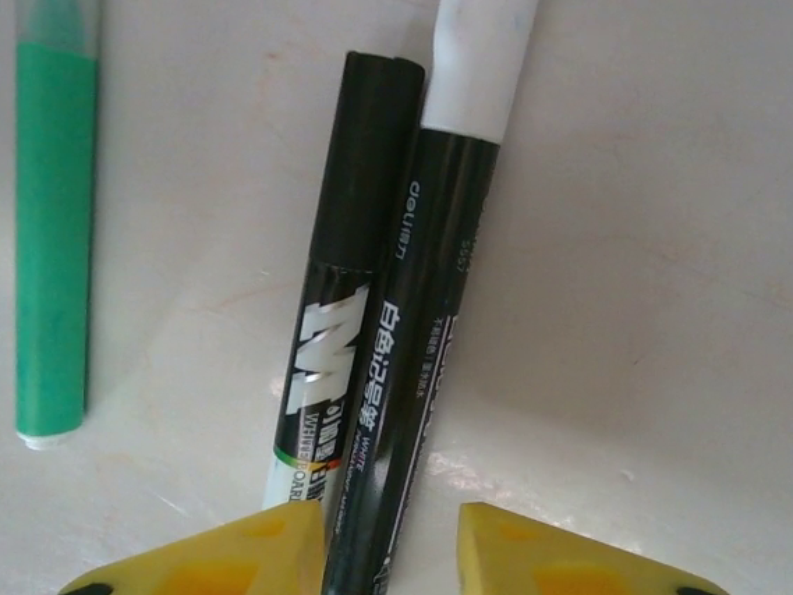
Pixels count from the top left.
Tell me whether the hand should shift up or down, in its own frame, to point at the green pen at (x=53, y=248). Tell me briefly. You'd move up.
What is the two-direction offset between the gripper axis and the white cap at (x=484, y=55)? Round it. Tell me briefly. You'd move 1 centimeter right and 7 centimeters up.
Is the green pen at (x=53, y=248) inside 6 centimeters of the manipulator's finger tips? no
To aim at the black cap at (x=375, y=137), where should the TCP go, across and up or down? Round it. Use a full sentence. Pointing the fingers straight at the black cap at (x=375, y=137) calls for a shift of 0 centimeters left and 6 centimeters up.
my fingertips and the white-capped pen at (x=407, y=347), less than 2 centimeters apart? no
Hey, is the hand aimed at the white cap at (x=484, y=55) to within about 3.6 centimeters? no
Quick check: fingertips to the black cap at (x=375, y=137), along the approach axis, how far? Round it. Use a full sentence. Depth-wise, along the approach, the black cap at (x=375, y=137) lies in front of the fingers by 4 centimeters.
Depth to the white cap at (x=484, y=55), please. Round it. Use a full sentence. From where the picture was taken, the white cap at (x=484, y=55) is about 9 centimeters away.
